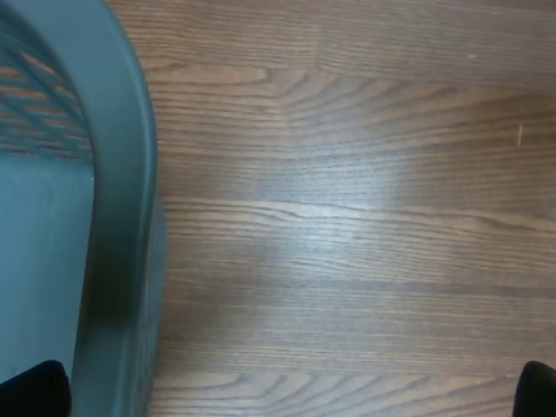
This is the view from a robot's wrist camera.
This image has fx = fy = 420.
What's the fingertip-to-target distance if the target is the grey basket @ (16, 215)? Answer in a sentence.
Measured from the fingertips, the grey basket @ (16, 215) is 13.9 inches away.
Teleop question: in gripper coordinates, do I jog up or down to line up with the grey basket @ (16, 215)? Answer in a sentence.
To aim directly at the grey basket @ (16, 215), the end effector must shift, in its own frame, down.
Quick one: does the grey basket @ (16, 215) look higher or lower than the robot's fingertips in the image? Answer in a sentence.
The grey basket @ (16, 215) is higher in the image.
